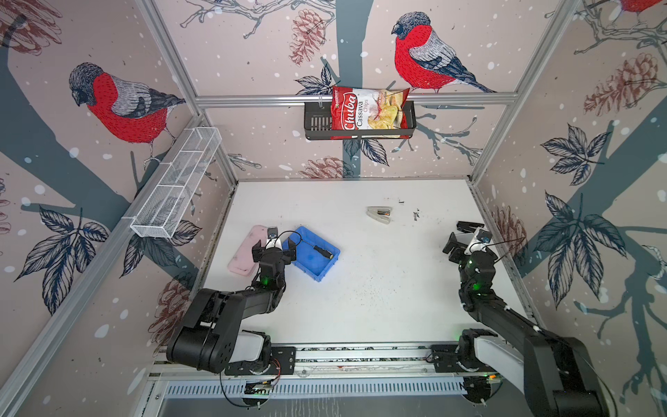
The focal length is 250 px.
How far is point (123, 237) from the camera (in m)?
0.610
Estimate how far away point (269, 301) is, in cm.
64.6
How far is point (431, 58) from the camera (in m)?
0.869
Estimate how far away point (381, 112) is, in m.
0.890
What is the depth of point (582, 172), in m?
0.699
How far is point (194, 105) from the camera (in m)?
0.939
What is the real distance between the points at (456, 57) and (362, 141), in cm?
46.0
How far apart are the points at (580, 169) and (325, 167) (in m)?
0.912
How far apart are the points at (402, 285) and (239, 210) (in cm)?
76.4
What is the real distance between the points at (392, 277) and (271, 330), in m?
0.447
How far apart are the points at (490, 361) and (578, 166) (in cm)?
58.1
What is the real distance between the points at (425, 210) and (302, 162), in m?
0.612
